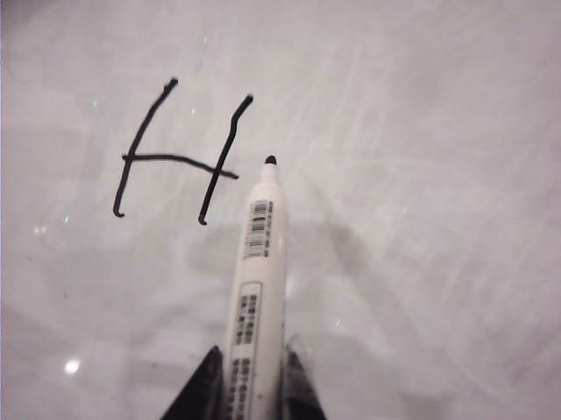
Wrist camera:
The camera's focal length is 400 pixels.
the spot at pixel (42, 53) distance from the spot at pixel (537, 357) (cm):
28.2
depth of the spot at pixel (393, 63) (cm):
16.3
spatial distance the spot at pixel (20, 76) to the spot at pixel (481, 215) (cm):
22.8
